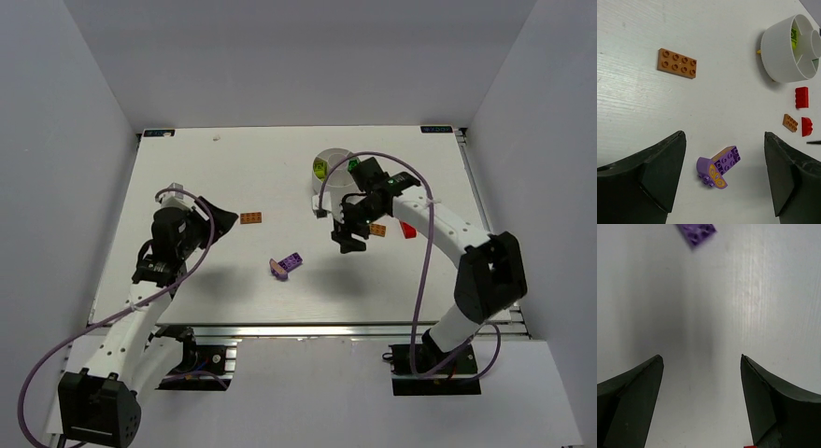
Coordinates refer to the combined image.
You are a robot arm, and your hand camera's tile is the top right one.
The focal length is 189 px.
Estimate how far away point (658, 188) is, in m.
0.096
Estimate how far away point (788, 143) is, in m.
0.541
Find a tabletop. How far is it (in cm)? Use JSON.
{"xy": [629, 117], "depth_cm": 25.4}
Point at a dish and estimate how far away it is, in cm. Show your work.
Location: (778, 55)
Edges: (786, 19), (796, 81)
Size in the image = √((796 − 786)² + (81 − 19)²) = 63 px
Actual size ≈ 13.7 cm
Depth = focal length × actual size / size in the image = 189 × 13.7 / 63 = 41.1 cm
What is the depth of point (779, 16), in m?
0.537
